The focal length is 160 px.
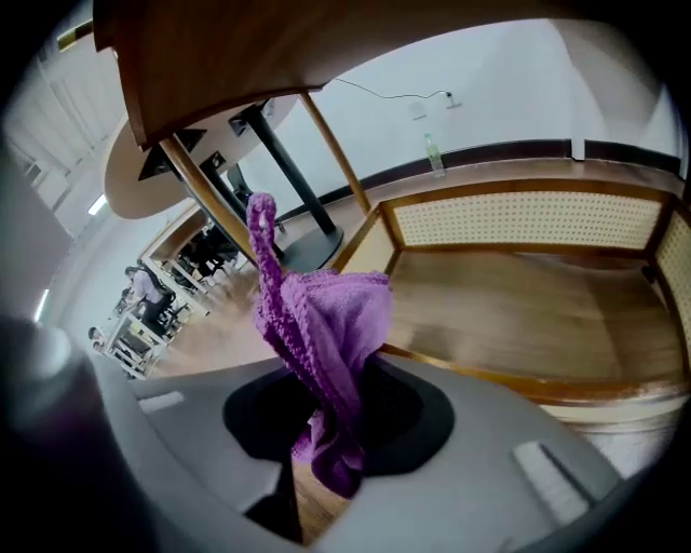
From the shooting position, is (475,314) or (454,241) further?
(454,241)

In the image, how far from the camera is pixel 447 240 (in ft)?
1.043

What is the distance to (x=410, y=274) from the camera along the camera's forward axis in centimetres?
34.3

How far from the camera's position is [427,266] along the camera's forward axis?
33.6 cm

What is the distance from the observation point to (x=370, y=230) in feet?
1.033

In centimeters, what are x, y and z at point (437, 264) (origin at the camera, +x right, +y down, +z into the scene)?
(20.2, -2.0, 32.6)

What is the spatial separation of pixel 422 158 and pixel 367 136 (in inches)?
15.27

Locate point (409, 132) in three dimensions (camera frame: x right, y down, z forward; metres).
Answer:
(0.370, -0.807, 0.720)

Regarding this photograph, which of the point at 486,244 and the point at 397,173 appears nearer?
the point at 486,244

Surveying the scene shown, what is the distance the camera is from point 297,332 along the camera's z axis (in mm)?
68

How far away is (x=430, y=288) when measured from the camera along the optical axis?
29.7 cm

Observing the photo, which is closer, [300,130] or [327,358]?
[327,358]

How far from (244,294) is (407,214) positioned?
1045 mm

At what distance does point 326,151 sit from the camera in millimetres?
1179

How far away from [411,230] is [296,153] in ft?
5.116

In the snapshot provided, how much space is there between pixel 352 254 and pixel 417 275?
6.20 inches

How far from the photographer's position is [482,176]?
541 mm

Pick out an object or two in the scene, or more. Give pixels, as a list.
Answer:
- shelf (518,313)
- purple fuzzy cloth (320,313)
- counter (151,178)
